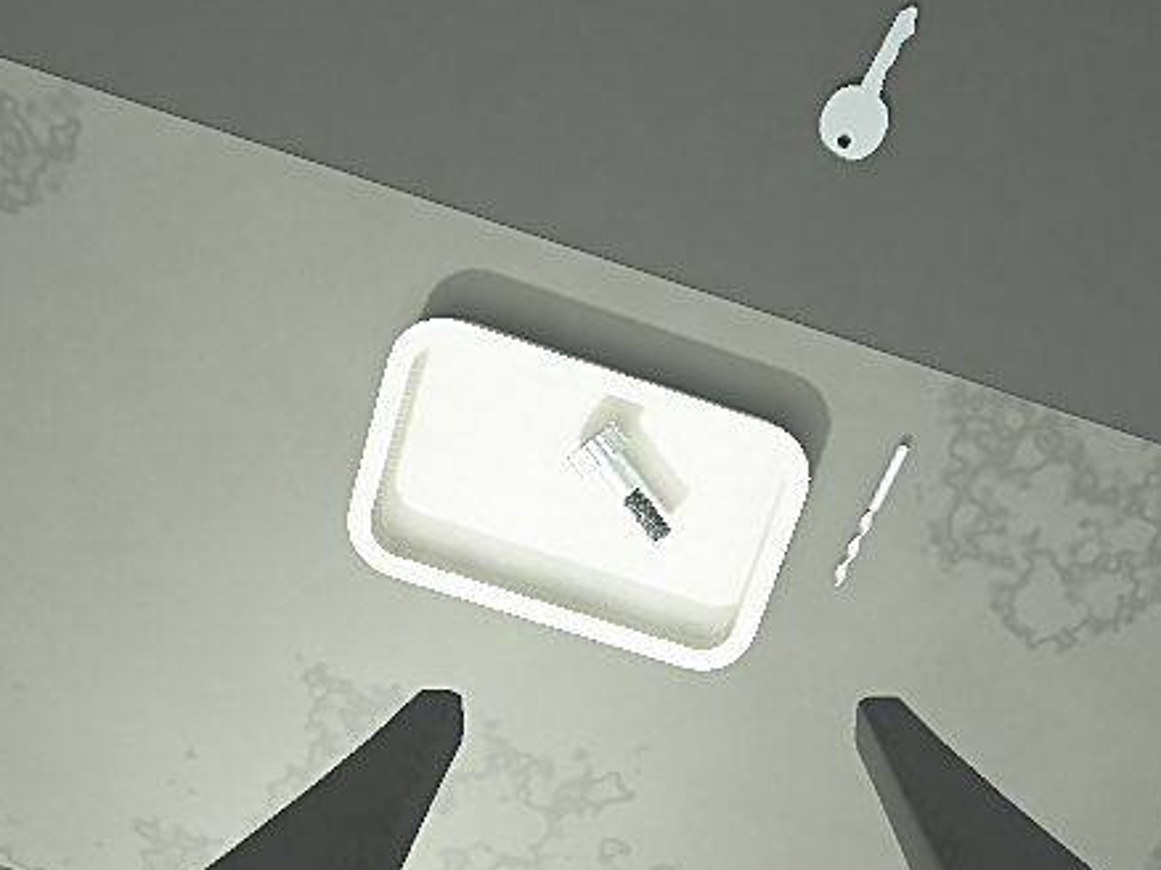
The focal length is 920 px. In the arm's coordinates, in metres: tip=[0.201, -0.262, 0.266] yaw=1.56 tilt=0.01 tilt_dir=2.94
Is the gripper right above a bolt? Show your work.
Bolt: at (618, 478)
Where the gripper would land: (662, 475)
Error right in the image ≈ -0.013 m
Error up in the image ≈ 0.001 m
Image right, in the arm's axes = (cos(yaw), sin(yaw)) = (cos(1.56), sin(1.56)) = (0.011, 1.000)
Image up, in the arm's axes = (-sin(yaw), cos(yaw)) = (-1.000, 0.011)
Move = error right × image right + error up × image up = -0.013 × (0.011, 1.000) + 0.001 × (-1.000, 0.011) = (-0.001, -0.013) m
Target = tip + move = (0.201, -0.262) + (-0.001, -0.013) = (0.200, -0.275) m
Length of the move = √((-0.001)² + (-0.013)²) = 0.013 m
Lined up (within 0.02 m)? 0.013 < 0.02, so yes
